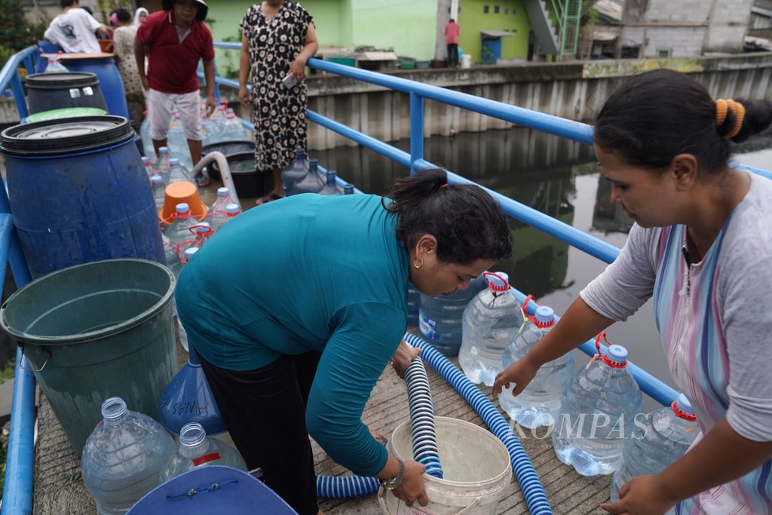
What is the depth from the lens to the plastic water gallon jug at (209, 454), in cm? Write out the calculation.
Opposite edges: (162, 475), (246, 465)
True size across the view ≈ 29.2 cm
Size in pixels = √((246 - 162)² + (475 - 465)²) = 85 px
Focal length ≈ 510 px
Depth = focal length × true size / size in pixels = 510 × 29.2 / 85 = 175.2 cm
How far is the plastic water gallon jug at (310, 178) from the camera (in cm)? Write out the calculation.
Opposite edges: (316, 159), (294, 194)
True size across the view ≈ 31.8 cm
Size in pixels = √((316 - 294)² + (194 - 159)²) = 41 px
Depth = focal length × true size / size in pixels = 510 × 31.8 / 41 = 395.6 cm
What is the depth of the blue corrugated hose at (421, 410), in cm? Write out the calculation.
Opposite edges: (413, 360), (430, 475)
True size across the view ≈ 36.5 cm
Size in pixels = √((430 - 413)² + (475 - 360)²) = 116 px
Depth = focal length × true size / size in pixels = 510 × 36.5 / 116 = 160.5 cm
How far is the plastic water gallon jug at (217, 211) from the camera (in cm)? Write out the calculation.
Opposite edges: (229, 191), (212, 229)
True size across the view ≈ 28.0 cm
Size in pixels = √((229 - 212)² + (229 - 191)²) = 42 px
Depth = focal length × true size / size in pixels = 510 × 28.0 / 42 = 340.0 cm
